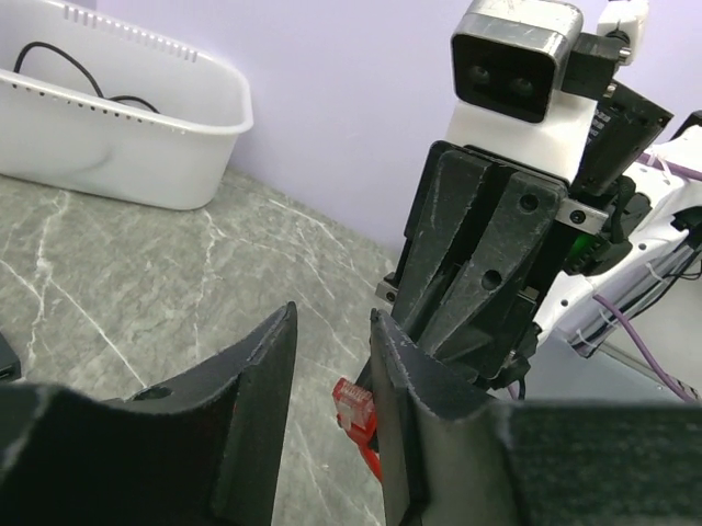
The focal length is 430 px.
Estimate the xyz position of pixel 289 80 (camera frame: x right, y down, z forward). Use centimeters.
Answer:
(-9.7, -29.9, 68.9)

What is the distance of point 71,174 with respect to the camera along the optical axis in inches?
20.48

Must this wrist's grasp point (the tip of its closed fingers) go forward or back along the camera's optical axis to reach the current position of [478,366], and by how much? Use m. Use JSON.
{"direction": "forward", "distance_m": 0.056}

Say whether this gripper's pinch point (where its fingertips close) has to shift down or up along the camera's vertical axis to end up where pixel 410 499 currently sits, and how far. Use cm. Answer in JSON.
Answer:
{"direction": "down", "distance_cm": 1.8}

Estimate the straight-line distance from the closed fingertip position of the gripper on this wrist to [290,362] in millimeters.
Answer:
22

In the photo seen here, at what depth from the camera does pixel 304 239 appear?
676 mm

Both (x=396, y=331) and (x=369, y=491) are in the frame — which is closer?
(x=396, y=331)

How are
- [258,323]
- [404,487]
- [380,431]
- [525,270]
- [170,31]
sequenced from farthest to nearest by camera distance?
[170,31] > [258,323] > [525,270] > [380,431] > [404,487]

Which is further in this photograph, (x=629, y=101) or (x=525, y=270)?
(x=629, y=101)

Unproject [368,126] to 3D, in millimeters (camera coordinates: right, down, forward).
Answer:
(30, -226, 696)

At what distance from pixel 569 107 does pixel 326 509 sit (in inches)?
14.53

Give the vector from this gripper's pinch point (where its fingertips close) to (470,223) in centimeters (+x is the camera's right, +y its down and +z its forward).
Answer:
(5.6, -3.6, 3.1)

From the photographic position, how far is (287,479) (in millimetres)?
388

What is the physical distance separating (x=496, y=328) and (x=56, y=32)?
74.1 centimetres

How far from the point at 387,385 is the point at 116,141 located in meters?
0.517

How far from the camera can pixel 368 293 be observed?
64.1cm

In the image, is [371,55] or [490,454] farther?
[371,55]

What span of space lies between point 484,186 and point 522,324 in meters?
0.067

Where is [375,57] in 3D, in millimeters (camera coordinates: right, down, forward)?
(39, -313, 642)

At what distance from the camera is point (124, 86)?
68.2 cm

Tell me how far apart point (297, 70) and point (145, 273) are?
1.306 ft

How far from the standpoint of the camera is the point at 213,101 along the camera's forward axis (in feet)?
2.304

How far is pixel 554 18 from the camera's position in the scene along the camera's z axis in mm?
149

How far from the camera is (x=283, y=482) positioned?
0.385 m

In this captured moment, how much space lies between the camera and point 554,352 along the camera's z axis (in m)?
0.735

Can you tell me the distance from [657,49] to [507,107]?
1.779 feet

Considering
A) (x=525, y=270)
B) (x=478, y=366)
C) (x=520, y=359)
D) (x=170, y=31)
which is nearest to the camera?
(x=525, y=270)
